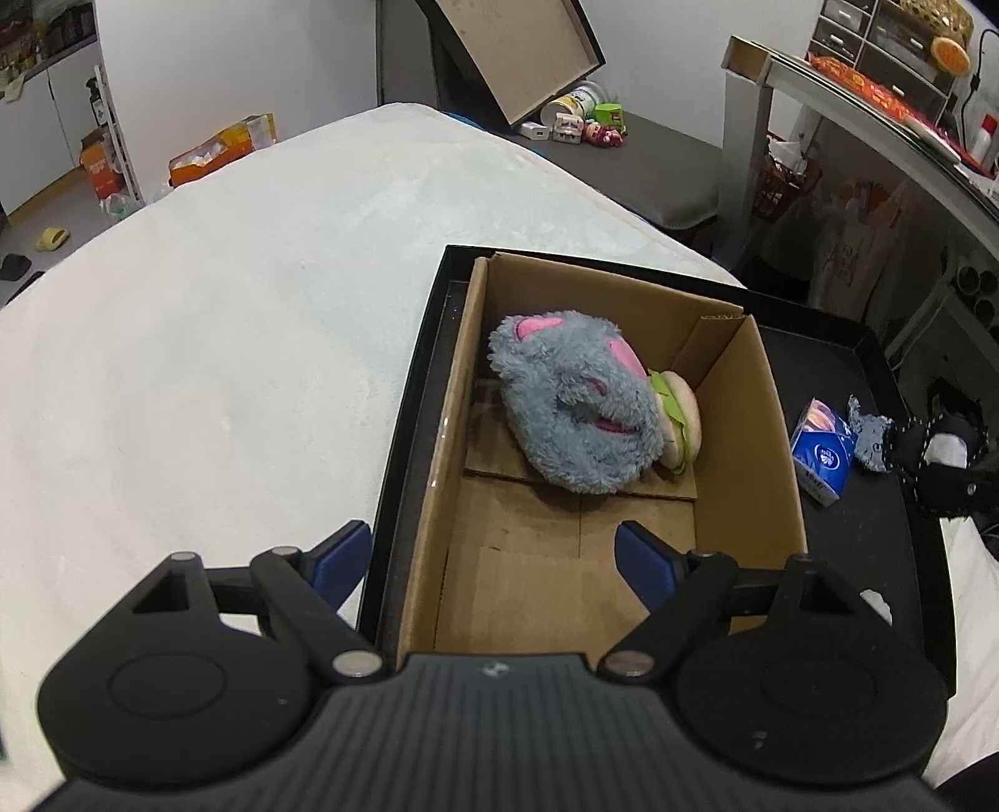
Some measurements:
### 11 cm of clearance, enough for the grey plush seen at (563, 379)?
Yes.

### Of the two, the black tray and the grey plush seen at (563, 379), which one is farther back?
The black tray, I'd say.

